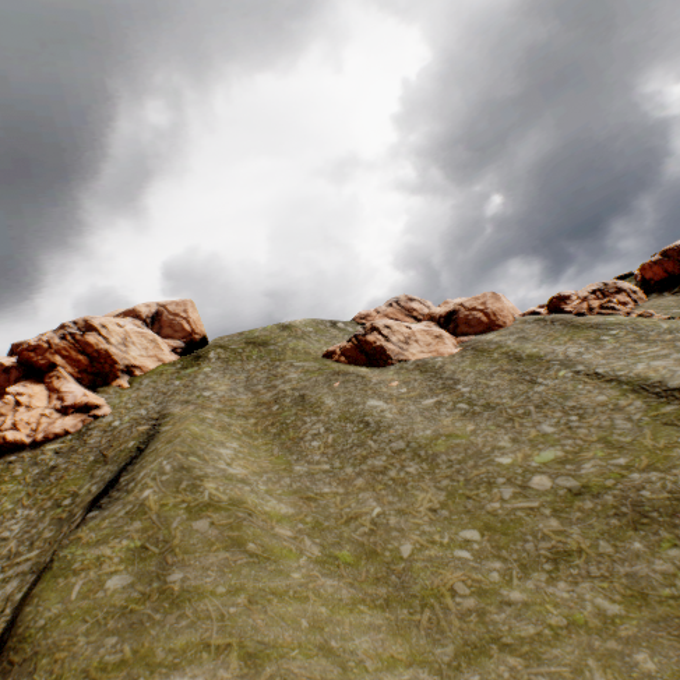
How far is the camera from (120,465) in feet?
124

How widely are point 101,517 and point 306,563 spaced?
12.9 m

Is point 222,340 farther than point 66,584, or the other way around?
point 222,340

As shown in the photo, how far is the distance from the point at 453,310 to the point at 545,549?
43174 millimetres

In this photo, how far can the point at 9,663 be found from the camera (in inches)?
717

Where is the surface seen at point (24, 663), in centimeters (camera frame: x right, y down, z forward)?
(-1202, 1236, 1793)

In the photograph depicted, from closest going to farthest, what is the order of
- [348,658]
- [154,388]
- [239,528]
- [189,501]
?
[348,658], [239,528], [189,501], [154,388]

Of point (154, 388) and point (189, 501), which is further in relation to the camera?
point (154, 388)

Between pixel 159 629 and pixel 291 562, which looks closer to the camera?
pixel 159 629

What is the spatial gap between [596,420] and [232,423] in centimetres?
3014

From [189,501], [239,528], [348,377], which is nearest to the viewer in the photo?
[239,528]

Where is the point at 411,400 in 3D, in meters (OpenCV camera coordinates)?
(6.81, 5.73, 42.57)

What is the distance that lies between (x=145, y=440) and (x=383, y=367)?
26682 millimetres

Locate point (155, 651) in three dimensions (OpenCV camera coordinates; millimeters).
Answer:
(-6672, 11307, 16910)

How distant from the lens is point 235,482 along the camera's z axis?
29273mm

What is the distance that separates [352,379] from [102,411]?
1179 inches

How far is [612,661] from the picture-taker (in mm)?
15621

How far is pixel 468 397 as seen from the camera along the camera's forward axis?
131ft

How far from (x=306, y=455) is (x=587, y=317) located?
117ft

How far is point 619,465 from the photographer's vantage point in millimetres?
25144

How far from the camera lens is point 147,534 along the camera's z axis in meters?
24.2

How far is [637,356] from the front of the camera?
36550mm

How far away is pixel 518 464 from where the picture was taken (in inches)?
1110
